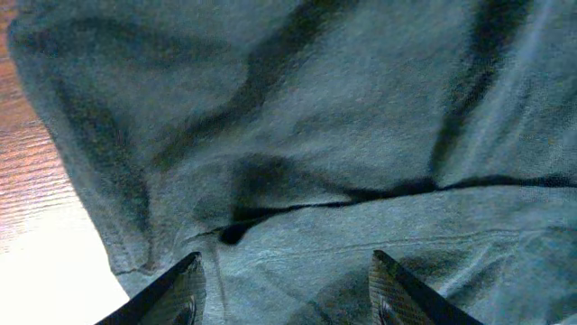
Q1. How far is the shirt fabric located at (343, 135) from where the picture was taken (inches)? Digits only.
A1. 4.5

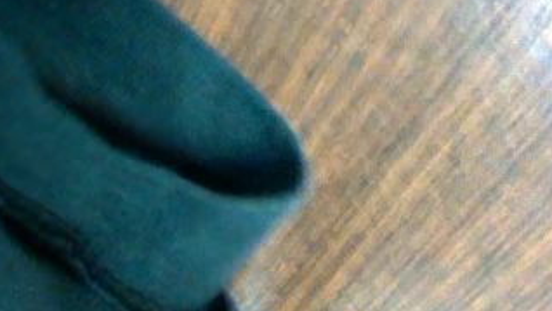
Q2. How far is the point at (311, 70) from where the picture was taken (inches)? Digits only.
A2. 2.8

